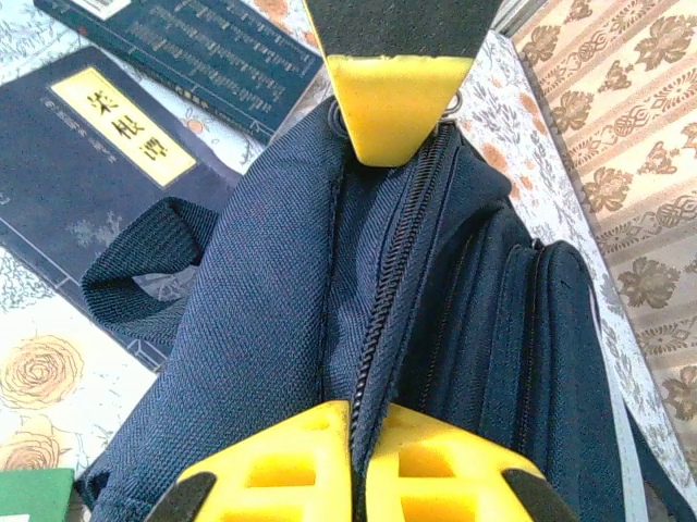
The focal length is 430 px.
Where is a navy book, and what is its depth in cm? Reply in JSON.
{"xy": [98, 163], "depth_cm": 26.0}
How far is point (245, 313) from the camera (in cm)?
9.7
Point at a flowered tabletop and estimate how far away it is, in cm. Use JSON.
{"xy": [44, 370], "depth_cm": 21.4}
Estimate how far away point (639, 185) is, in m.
0.558
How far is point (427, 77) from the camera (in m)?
0.104
